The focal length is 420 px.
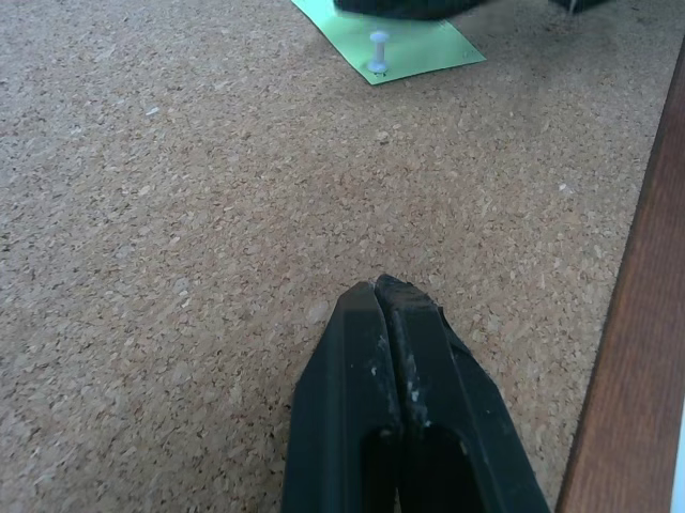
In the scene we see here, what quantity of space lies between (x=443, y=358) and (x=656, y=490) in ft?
0.189

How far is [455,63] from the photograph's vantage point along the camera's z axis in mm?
162

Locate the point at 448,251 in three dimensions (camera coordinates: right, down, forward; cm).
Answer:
(2.9, -0.2, 11.4)

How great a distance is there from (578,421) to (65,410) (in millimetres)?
111

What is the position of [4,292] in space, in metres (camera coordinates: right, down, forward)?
(-0.084, 0.008, 0.103)

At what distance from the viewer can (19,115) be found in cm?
13.8

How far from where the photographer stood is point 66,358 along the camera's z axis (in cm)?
9.5

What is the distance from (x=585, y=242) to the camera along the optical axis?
0.386 ft

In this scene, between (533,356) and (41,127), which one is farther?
(41,127)

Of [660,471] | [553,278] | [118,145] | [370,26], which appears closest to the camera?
[660,471]

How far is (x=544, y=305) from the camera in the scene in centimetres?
10.6

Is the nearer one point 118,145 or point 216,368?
point 216,368

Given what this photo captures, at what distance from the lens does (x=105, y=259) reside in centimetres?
10.9

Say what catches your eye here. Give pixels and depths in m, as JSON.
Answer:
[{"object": "pin", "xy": [379, 50], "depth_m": 0.149}, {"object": "note", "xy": [402, 44], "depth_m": 0.167}]

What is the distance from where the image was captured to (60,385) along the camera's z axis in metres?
0.092

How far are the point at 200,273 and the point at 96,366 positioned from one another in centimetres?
3.1

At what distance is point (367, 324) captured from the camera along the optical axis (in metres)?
0.079

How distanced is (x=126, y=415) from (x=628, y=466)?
0.105 metres
